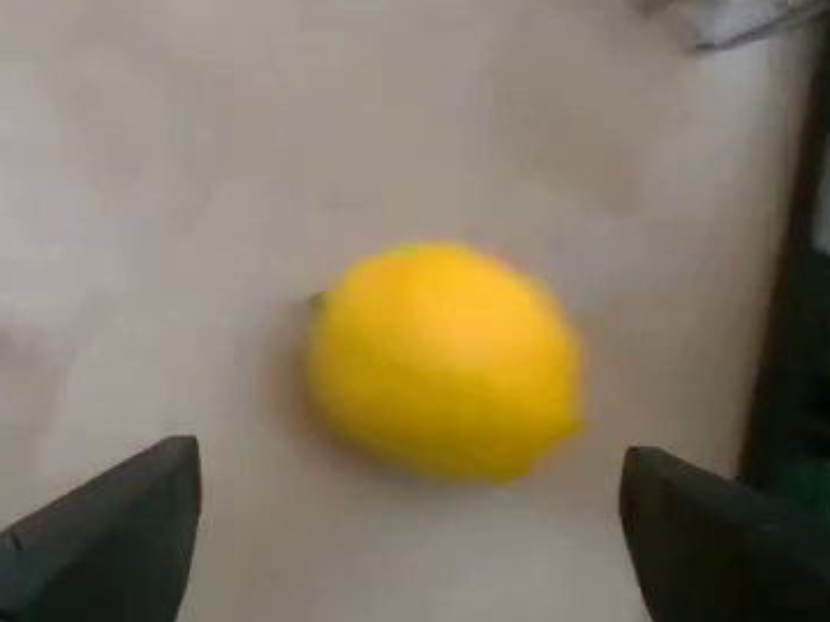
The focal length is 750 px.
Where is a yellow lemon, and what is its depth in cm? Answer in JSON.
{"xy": [445, 352], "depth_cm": 17.1}
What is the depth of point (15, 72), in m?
0.19
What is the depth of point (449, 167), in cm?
23.8
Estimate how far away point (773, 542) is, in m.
0.07
